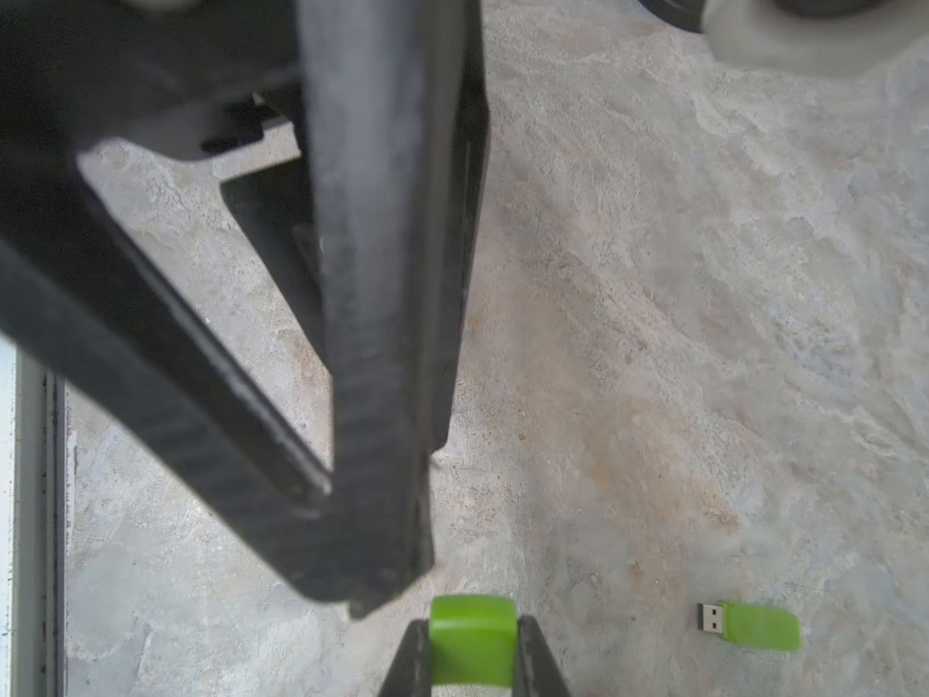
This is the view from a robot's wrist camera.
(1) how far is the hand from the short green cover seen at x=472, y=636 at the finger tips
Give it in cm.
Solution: 1.5cm
